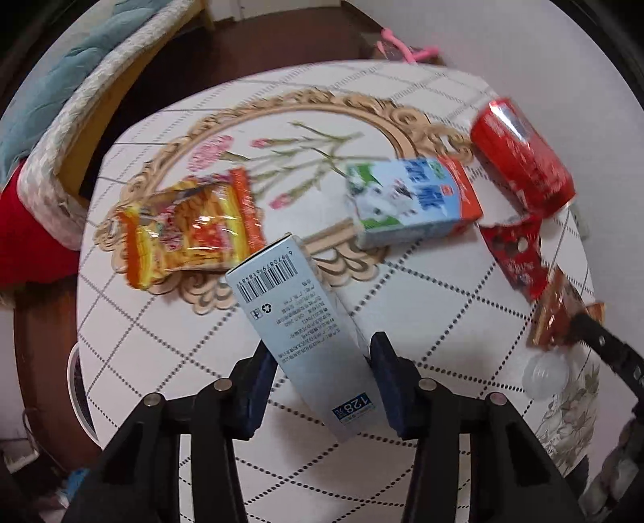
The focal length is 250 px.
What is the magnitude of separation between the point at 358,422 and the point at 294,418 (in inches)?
2.08

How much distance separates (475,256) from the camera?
159 mm

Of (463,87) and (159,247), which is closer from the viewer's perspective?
(159,247)

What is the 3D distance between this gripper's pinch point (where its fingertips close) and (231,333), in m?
0.066

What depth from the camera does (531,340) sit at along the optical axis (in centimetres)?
14.0

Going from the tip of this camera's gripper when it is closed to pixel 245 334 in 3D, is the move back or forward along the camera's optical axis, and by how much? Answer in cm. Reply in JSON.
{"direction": "forward", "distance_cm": 2.2}

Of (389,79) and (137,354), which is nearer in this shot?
(137,354)

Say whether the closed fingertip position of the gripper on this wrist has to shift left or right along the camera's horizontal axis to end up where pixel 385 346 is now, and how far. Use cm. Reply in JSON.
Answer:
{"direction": "right", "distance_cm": 2.6}

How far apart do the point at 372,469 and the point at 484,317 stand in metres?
0.132

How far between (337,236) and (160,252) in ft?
0.437

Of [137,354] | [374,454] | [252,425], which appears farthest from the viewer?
[137,354]

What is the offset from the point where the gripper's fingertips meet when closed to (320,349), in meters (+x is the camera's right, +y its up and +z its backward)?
(-0.001, 0.002, 0.030)

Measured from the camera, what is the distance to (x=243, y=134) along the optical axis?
0.642 feet

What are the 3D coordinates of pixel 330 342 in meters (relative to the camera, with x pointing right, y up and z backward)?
(0.003, -0.030, -0.101)

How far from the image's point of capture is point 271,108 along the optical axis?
203 mm

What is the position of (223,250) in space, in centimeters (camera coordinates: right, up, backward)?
(-7.1, 1.6, -16.4)

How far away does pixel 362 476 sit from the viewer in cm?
12.4

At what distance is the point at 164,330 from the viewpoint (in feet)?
0.509

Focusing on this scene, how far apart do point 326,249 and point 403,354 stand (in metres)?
0.086

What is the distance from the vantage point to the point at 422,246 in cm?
16.2

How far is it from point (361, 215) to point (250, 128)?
15.2cm

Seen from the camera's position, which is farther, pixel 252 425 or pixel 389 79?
pixel 389 79

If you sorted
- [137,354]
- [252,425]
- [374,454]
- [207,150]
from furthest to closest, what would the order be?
[207,150]
[137,354]
[374,454]
[252,425]

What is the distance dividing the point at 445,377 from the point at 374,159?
0.171 m

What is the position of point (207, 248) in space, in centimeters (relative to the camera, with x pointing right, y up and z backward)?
(-8.3, 1.8, -16.3)

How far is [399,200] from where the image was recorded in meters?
0.136

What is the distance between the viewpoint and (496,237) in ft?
0.446
